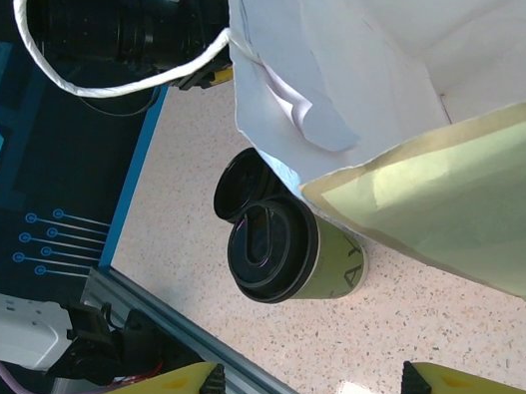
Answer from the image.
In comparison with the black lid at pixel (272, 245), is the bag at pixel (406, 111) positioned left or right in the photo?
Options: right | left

right

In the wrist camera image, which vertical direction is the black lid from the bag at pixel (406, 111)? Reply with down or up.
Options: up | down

down

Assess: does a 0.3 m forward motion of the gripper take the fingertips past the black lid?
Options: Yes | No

Yes

